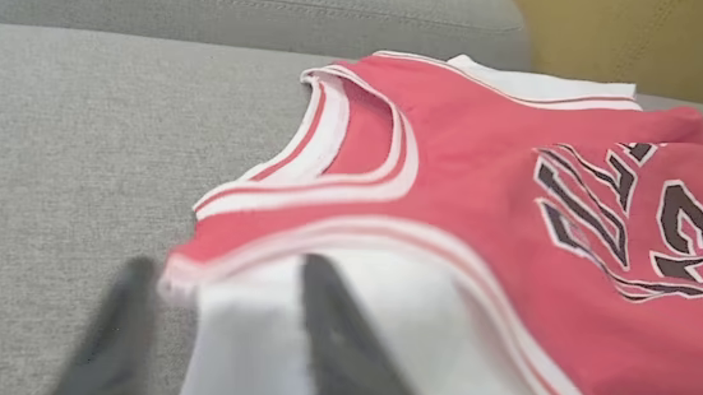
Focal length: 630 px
| nearer the camera, the spot at (502, 352) or the jersey @ (555, 284) | the spot at (502, 352) |
| real distance the jersey @ (555, 284) to the spot at (502, 352) | 58 millimeters |
| the spot at (493, 356) depth (from camera) | 167 millimeters |
